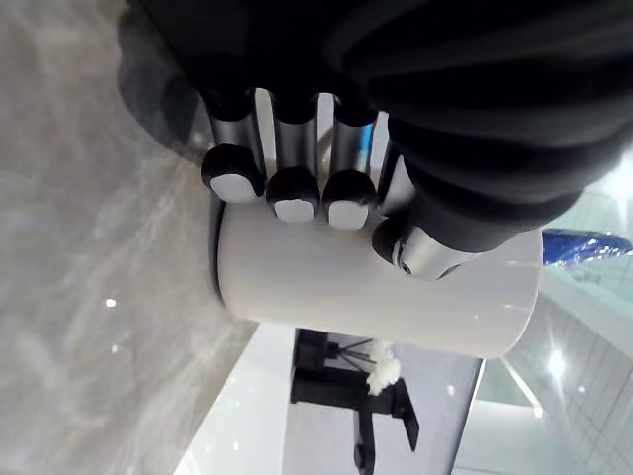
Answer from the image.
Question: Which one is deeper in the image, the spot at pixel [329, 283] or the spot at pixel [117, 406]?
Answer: spot at pixel [329, 283]

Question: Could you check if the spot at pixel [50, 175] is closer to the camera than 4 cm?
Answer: No

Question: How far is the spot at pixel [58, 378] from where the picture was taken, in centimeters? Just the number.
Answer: 6.0

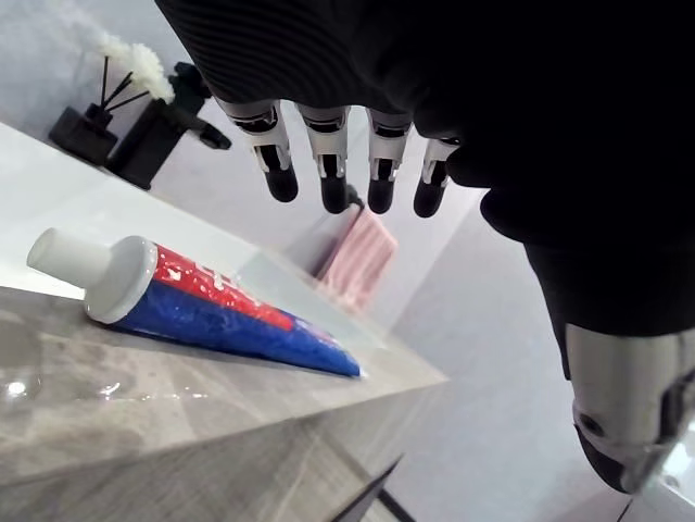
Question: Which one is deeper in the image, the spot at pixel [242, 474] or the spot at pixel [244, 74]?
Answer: spot at pixel [242, 474]

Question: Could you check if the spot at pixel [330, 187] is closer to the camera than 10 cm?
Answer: No

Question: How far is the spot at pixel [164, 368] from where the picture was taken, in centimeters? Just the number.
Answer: 14.3

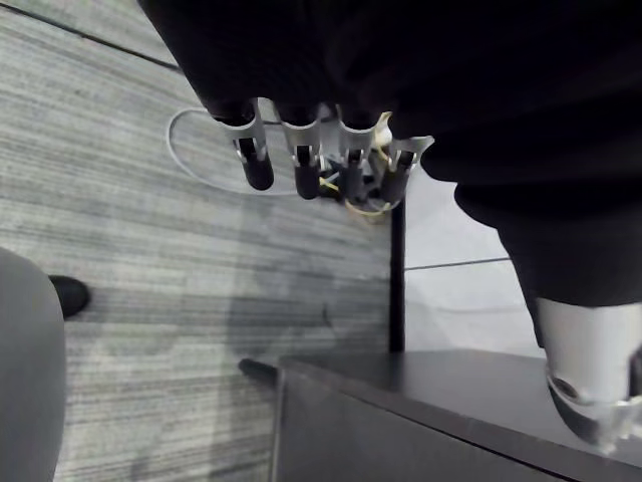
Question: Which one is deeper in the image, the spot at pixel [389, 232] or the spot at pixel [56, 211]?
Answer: spot at pixel [389, 232]

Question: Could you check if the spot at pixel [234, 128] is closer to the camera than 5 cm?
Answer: No

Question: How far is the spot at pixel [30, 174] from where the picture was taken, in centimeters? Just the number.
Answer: 49.8

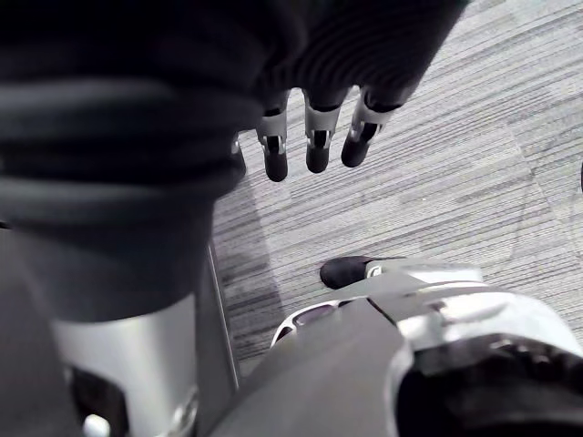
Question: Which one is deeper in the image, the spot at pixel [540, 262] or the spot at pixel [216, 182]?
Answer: spot at pixel [540, 262]

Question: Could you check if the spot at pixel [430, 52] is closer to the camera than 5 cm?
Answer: No

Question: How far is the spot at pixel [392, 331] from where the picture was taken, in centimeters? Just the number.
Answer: 10.9

